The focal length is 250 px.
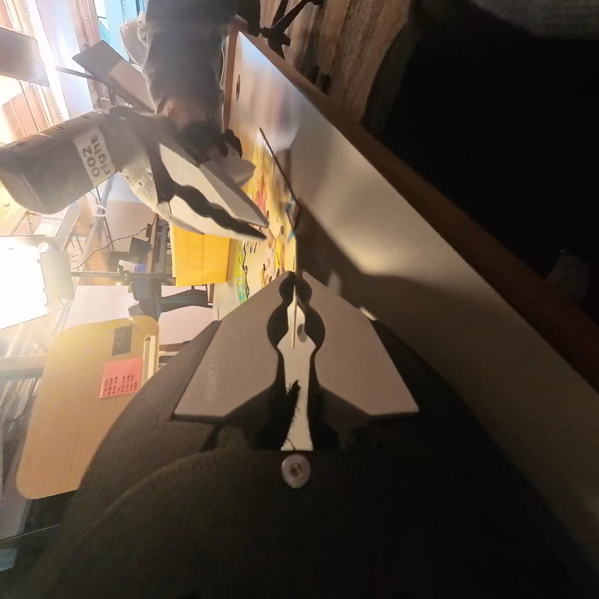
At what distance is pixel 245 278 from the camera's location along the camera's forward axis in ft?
1.20

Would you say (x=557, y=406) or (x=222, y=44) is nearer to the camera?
(x=557, y=406)

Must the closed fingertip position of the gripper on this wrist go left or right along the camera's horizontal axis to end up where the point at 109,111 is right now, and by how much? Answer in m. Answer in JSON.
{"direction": "left", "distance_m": 0.152}

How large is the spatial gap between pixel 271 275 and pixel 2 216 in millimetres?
5234

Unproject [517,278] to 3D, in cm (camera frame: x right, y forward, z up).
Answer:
(6.1, 7.1, 0.6)

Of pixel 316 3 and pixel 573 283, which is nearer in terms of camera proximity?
pixel 573 283

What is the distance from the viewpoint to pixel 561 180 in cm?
9.4

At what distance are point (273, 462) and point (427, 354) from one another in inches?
2.50

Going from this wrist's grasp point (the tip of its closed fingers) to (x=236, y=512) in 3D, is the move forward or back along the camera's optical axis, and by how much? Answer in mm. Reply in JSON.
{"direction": "back", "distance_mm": 108}

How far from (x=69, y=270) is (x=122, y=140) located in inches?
37.04

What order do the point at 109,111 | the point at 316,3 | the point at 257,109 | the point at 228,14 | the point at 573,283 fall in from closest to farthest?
the point at 573,283 → the point at 109,111 → the point at 228,14 → the point at 257,109 → the point at 316,3

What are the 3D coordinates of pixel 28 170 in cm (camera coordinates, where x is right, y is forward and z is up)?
(-18.0, 16.7, 8.6)

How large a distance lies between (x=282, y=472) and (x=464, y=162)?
0.16 metres

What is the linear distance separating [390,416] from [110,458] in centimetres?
6.6

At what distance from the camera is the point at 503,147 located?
0.12 metres

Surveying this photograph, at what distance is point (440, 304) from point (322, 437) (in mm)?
115

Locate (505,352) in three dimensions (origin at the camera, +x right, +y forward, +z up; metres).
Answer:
(0.054, 0.066, -0.014)

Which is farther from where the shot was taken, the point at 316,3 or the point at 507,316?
the point at 316,3

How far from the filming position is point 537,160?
103 millimetres

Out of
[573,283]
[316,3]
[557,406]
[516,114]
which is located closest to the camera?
[557,406]

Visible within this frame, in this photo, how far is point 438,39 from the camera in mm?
154

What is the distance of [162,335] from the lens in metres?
4.12

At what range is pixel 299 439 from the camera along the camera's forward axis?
189mm

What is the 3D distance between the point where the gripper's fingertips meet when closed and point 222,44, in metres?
0.27

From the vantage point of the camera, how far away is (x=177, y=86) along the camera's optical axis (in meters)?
0.23

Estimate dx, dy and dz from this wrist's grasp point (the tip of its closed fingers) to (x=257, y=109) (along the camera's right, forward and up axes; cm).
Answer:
(-5.0, 14.6, 21.1)

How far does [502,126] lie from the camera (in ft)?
0.39
